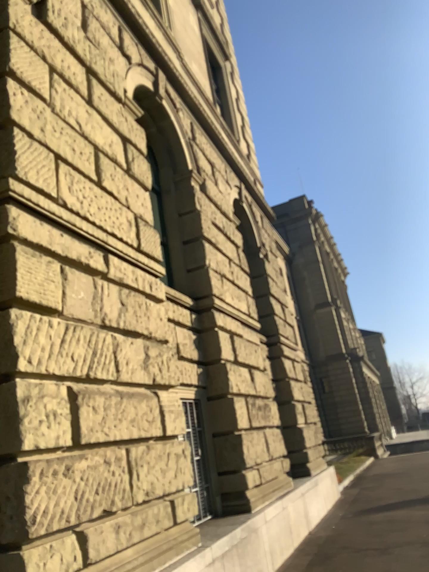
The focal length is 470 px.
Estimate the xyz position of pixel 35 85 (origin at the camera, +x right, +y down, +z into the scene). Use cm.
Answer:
(-163, -179, 431)

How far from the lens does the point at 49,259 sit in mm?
3729

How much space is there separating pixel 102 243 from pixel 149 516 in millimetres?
2510

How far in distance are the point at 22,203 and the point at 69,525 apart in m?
2.32

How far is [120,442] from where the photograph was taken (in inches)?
156

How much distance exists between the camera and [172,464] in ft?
15.4

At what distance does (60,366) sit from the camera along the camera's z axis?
350 cm

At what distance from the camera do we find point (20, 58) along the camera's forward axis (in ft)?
13.7

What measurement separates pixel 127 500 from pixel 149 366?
1337 millimetres

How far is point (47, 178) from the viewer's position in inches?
157

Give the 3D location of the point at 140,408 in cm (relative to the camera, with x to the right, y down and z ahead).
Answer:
(-68, 121, 438)

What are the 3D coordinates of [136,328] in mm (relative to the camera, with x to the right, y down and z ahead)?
(-780, 490, 4734)

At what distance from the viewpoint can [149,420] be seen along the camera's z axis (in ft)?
14.8

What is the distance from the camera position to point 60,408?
337 centimetres

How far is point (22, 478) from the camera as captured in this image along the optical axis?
9.64 feet
